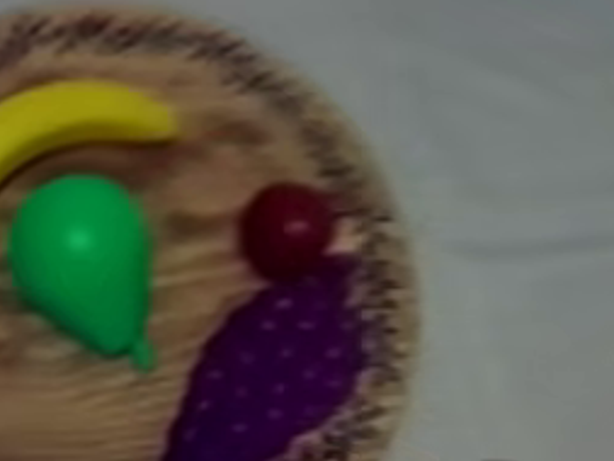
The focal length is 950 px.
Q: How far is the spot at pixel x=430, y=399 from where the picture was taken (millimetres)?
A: roughly 465 millimetres
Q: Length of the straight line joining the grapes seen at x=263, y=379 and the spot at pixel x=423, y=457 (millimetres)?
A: roughly 102 millimetres
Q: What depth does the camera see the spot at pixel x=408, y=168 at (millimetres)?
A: roughly 519 millimetres
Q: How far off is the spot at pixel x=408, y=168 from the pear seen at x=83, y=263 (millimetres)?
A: roughly 199 millimetres
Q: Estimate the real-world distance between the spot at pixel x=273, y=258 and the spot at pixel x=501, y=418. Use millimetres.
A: roughly 144 millimetres
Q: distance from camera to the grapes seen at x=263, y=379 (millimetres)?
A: roughly 399 millimetres
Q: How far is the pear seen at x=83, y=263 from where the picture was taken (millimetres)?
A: roughly 401 millimetres
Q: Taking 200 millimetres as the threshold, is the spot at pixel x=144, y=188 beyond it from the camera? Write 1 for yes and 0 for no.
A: 1
